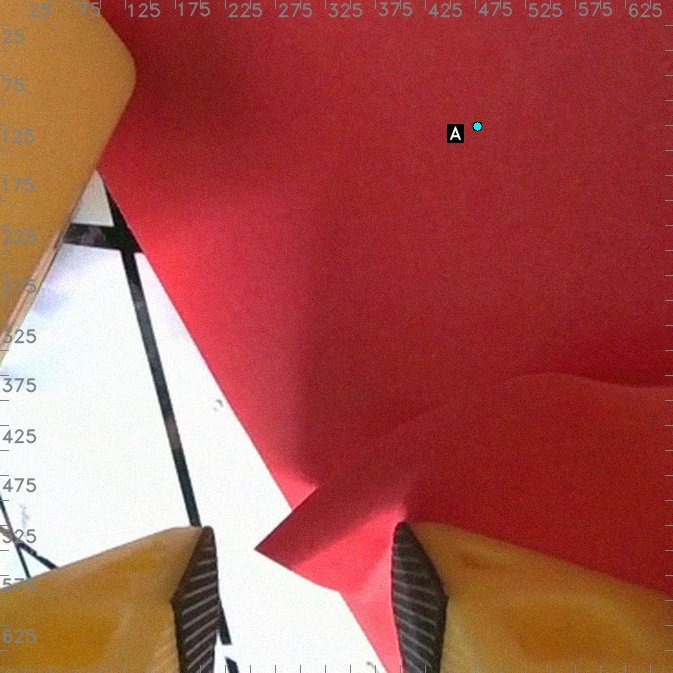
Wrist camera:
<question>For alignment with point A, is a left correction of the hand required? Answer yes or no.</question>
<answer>no</answer>
